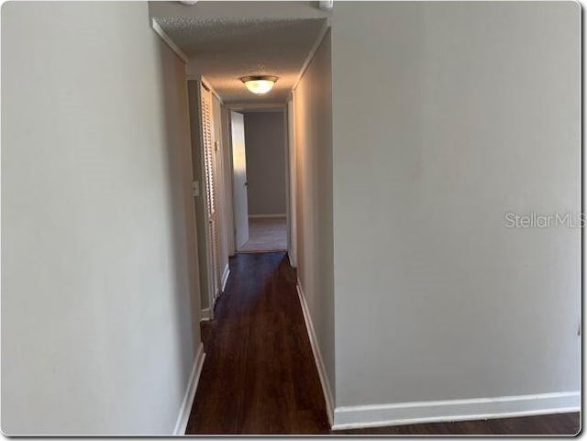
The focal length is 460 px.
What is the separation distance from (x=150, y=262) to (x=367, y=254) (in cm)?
95

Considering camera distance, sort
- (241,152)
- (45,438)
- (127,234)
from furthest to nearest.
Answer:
(241,152), (127,234), (45,438)

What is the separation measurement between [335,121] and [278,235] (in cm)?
506

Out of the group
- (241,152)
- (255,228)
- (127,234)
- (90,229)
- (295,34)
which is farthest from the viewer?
(255,228)

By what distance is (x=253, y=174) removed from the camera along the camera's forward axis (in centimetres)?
862

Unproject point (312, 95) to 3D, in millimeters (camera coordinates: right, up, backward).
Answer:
(112, 742, -2744)

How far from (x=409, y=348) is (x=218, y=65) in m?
2.00

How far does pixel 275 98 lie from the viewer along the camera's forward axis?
189 inches

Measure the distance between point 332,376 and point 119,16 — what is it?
1844mm

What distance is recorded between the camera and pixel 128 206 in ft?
5.13

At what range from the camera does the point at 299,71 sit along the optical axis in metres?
3.12

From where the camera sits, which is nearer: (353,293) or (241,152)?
(353,293)

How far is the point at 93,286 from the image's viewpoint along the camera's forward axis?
1211 millimetres

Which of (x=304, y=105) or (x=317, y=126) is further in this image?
(x=304, y=105)

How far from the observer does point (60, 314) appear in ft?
3.31

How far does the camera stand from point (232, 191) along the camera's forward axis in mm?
5629

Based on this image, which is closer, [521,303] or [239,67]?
[521,303]

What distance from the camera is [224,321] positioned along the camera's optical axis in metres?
3.62

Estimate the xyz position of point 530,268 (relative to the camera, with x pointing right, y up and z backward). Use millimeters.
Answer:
(1144, -230, -2225)

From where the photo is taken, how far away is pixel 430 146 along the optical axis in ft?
6.79

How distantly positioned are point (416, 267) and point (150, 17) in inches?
63.0

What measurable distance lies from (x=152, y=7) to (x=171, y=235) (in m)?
1.01

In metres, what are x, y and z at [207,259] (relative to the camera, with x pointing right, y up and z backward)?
(-0.66, -0.31, -3.57)
